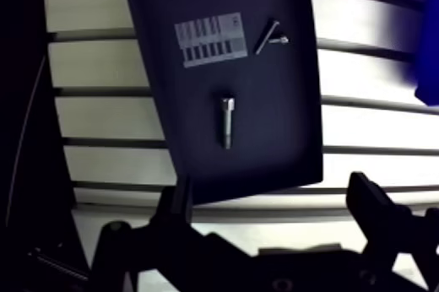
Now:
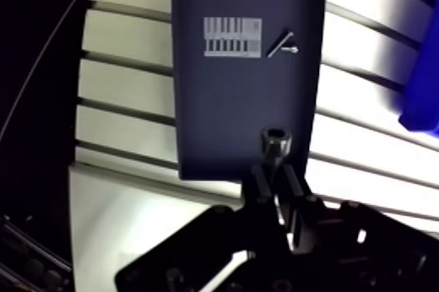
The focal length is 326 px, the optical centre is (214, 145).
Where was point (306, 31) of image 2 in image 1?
[294, 16]
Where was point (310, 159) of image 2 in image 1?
[325, 155]
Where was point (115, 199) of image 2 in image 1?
hidden
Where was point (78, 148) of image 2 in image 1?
[76, 189]
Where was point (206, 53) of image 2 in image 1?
[186, 64]
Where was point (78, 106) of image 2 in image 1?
[65, 147]
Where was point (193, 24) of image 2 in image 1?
[164, 35]
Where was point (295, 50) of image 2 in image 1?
[286, 40]
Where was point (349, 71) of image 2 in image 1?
[350, 50]
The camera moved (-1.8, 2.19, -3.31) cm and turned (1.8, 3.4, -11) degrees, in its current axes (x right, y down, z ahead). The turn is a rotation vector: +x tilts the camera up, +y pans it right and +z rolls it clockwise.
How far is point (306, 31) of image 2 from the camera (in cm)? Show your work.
Same point in image 1: (294, 16)
Lens distortion: too large to triangulate
Depth ≈ 26.9 cm
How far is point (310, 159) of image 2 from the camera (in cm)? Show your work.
Same point in image 1: (325, 155)
Lens distortion: too large to triangulate
Depth ≈ 33.8 cm
